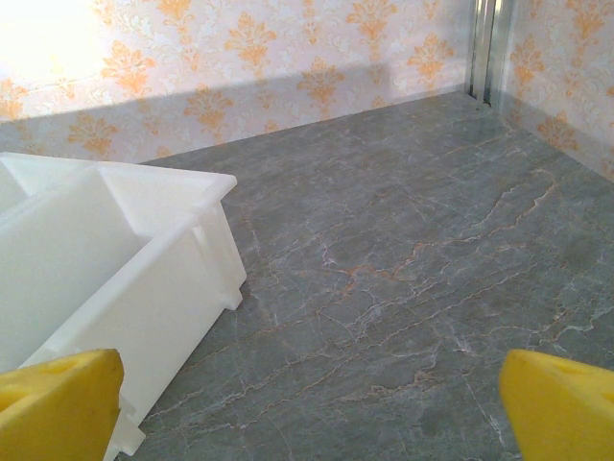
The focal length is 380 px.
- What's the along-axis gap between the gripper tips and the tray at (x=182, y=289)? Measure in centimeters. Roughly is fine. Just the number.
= 9
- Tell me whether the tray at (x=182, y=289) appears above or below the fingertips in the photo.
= above
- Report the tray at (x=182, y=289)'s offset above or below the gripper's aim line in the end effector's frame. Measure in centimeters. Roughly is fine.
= down 4
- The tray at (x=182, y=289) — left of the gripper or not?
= yes
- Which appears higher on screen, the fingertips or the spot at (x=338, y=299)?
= the spot at (x=338, y=299)
